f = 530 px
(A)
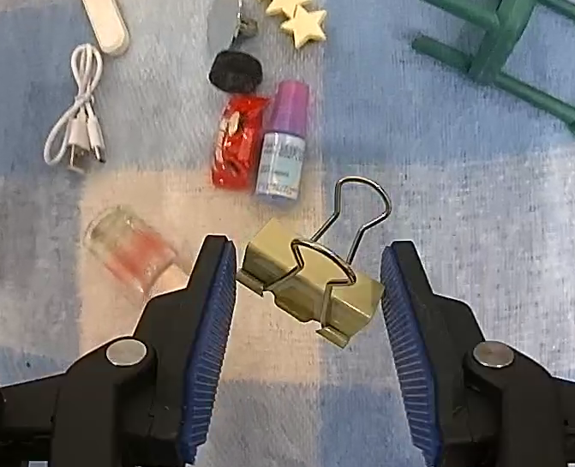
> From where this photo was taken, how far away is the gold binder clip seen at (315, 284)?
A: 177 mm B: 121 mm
B
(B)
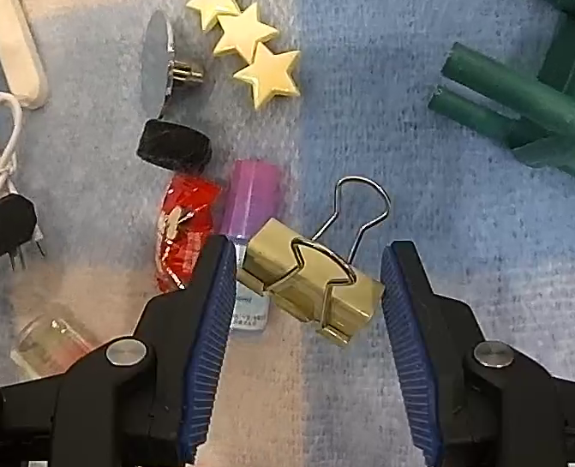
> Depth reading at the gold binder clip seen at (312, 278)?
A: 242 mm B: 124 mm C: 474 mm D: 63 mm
B
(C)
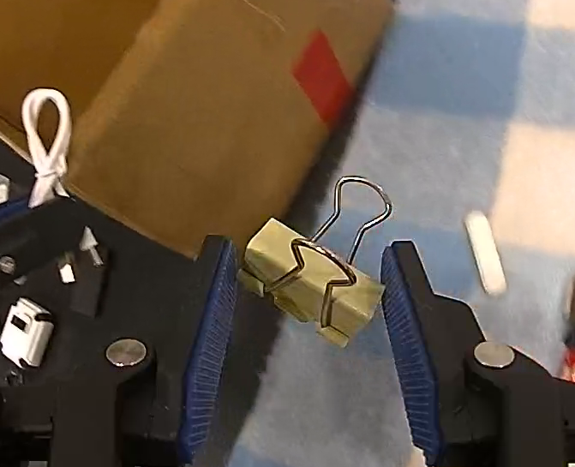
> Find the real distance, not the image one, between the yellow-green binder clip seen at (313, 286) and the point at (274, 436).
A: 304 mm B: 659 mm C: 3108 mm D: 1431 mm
A
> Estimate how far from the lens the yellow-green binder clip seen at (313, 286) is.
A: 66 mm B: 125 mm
B
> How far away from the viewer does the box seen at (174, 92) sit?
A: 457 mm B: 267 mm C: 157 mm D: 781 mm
B
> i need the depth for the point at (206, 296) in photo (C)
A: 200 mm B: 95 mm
B
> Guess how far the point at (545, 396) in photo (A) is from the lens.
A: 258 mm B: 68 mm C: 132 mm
B
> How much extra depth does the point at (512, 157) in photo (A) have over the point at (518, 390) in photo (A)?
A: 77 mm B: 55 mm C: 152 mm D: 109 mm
C
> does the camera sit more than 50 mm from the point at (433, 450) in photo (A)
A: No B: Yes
B
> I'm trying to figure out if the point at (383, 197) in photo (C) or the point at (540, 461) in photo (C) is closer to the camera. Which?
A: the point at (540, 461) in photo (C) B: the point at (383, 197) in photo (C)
A
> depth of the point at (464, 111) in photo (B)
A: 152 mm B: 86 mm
A
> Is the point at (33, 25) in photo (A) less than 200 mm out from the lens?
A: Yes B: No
B
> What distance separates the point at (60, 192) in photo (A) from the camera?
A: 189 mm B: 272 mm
B
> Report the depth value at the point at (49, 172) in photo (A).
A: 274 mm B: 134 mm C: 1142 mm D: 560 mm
A
